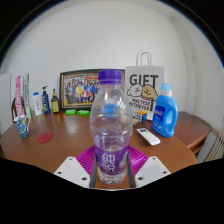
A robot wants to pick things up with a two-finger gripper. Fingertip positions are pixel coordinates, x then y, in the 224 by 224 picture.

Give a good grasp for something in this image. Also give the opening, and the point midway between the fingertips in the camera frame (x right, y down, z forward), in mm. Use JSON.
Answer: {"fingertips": [[141, 142], [161, 142]], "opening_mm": 89, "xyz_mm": [157, 124, 308]}

